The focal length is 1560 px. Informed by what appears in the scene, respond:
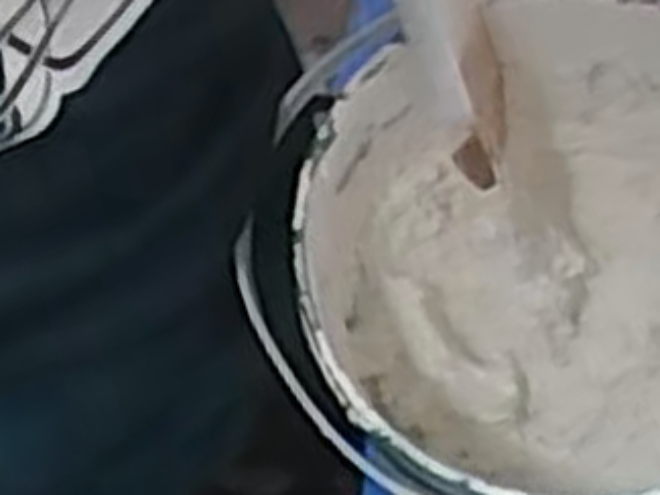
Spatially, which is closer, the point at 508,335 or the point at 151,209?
the point at 151,209

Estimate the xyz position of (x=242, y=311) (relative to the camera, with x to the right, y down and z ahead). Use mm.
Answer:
(-29, 21, 523)

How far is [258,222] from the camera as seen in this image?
0.53 meters

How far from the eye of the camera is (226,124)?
1.667ft

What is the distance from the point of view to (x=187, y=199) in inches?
19.29

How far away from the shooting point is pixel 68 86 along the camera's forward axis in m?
0.41

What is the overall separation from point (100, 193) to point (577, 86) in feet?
0.68

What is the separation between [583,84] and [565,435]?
0.487ft

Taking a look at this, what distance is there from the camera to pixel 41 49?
1.306 ft

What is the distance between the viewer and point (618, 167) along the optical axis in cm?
59.8

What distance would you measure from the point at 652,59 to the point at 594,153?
6.9cm

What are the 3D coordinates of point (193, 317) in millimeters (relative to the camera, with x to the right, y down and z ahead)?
(-44, 22, 504)

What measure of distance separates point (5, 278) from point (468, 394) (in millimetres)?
228

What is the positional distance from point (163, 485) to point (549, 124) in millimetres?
197

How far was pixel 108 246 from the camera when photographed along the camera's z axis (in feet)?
1.50

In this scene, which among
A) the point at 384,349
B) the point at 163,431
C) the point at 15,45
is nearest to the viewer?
the point at 15,45

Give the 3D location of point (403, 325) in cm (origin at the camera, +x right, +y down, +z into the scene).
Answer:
(2.8, 3.0, 59.4)

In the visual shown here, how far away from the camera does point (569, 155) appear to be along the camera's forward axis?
0.61 m

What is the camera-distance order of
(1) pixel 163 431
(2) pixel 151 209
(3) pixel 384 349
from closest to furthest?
(2) pixel 151 209
(1) pixel 163 431
(3) pixel 384 349

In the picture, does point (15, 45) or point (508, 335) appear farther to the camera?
point (508, 335)

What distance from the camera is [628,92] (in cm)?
57.0

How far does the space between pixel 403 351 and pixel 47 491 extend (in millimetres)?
154

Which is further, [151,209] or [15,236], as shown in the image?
[151,209]
